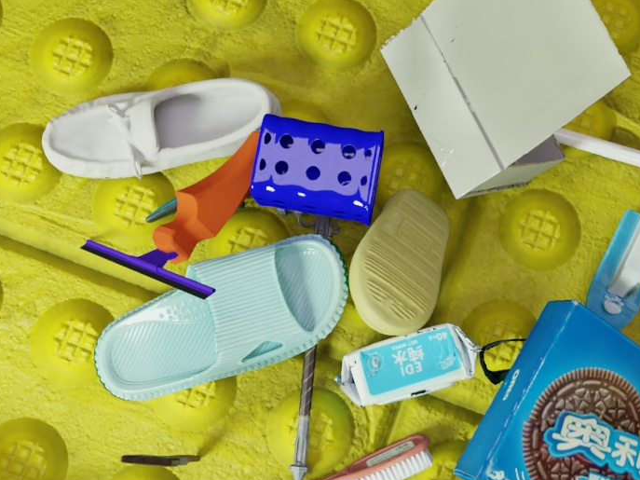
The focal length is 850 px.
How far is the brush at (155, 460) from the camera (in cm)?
78.7
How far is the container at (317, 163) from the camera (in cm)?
82.3
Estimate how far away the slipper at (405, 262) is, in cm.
84.7
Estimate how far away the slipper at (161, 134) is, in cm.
88.4
